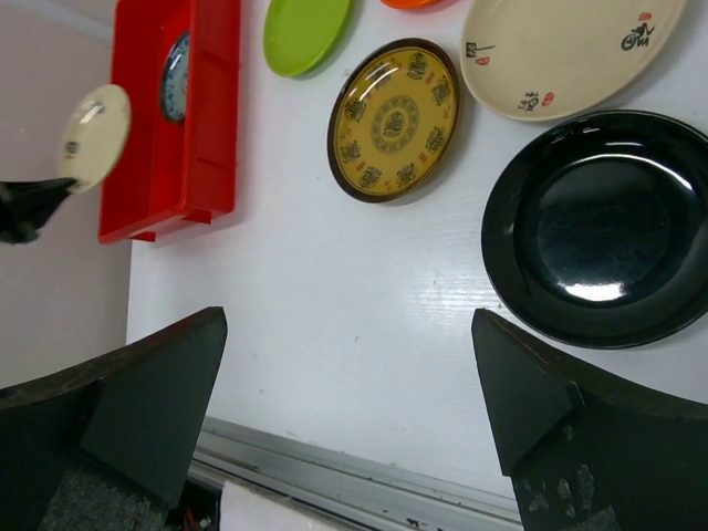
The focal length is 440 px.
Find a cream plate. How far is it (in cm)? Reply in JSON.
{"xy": [542, 60], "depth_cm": 31.8}
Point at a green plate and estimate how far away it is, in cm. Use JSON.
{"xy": [303, 30], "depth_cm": 50.4}
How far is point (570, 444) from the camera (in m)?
0.08
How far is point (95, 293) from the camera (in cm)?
78.7
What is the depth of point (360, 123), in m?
0.43
